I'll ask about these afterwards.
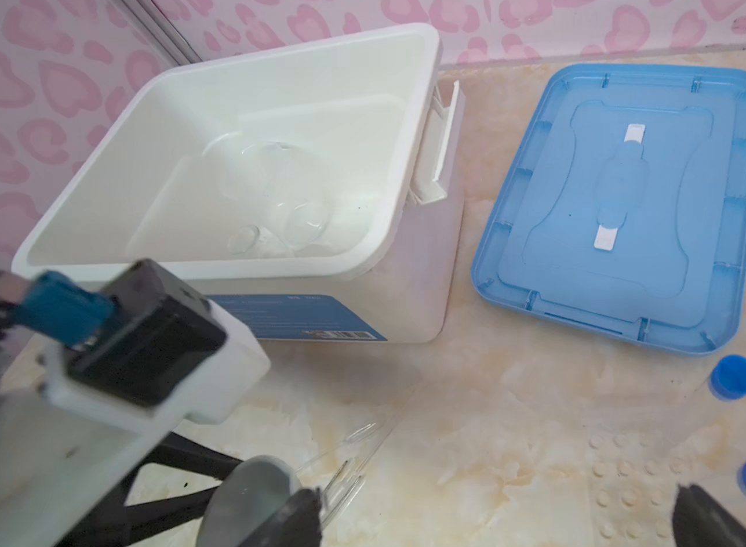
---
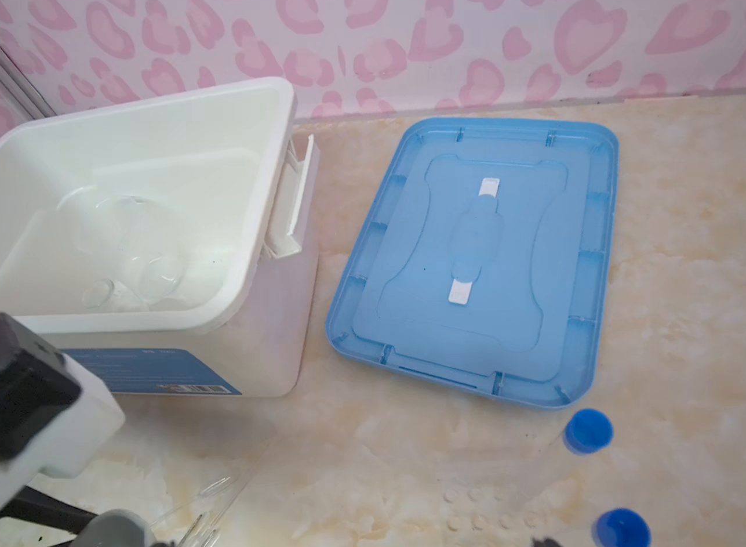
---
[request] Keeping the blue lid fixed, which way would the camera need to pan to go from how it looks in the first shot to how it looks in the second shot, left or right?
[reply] right
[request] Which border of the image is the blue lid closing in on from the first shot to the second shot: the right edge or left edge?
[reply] left edge
